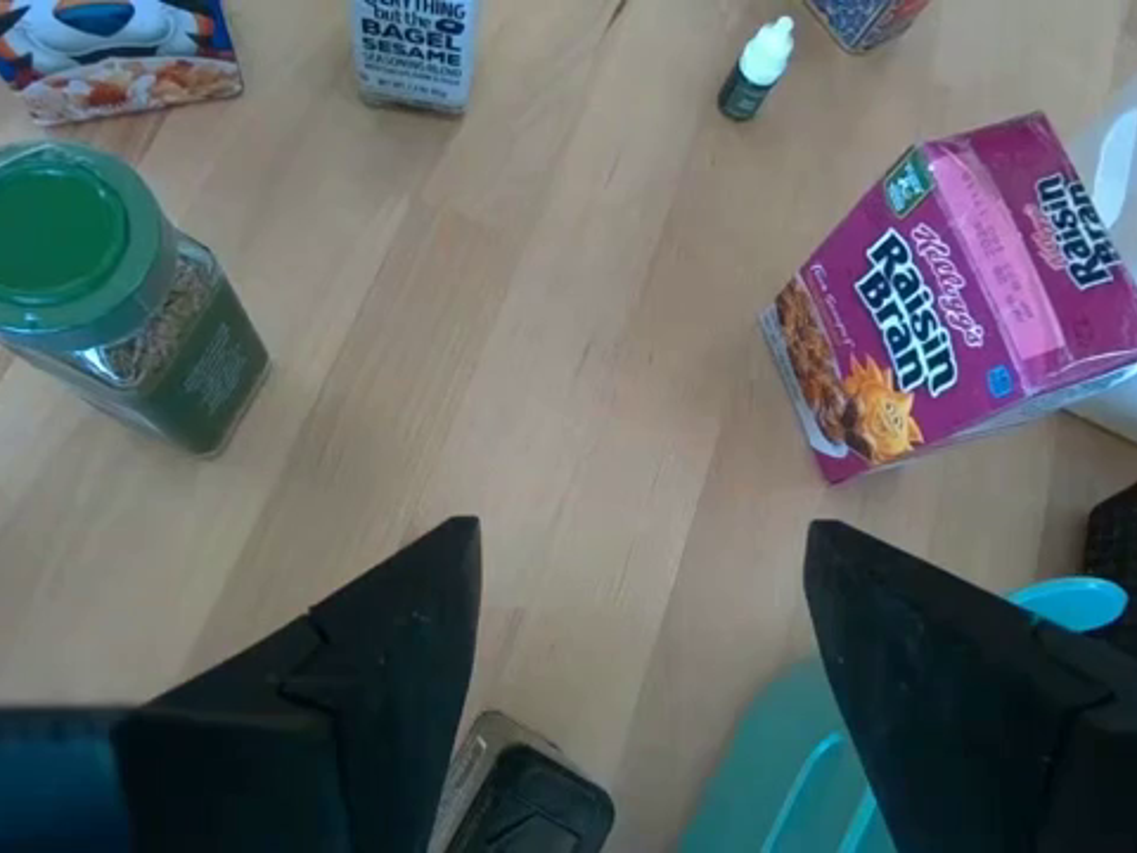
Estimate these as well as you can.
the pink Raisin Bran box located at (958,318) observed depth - 19.7 cm.
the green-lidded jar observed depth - 15.8 cm.
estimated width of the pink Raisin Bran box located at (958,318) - 7.3 cm.
